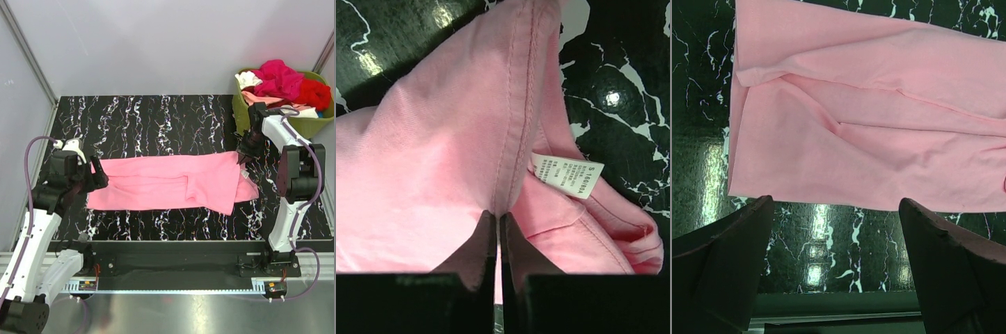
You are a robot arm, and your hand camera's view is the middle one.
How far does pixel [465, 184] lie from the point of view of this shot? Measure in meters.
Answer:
0.169 m
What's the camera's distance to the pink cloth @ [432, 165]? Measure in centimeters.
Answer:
16.8 cm
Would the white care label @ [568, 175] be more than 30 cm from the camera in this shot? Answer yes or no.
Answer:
no
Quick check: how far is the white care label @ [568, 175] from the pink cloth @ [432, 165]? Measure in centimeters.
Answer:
7.7 cm
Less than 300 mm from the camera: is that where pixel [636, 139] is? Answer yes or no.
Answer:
yes
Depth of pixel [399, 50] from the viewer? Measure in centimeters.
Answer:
15.0 cm
